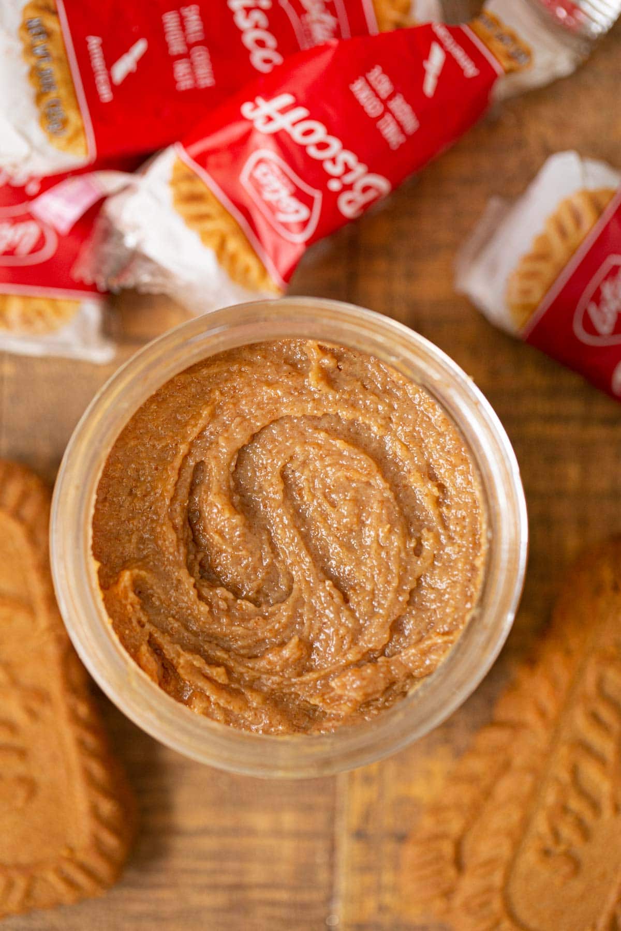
approx. length of the red and white packaging at (296, 161)	91 millimetres
the red and white packaging at (296, 161) real width	32 millimetres
the glass jar depth (from camera)	236 millimetres
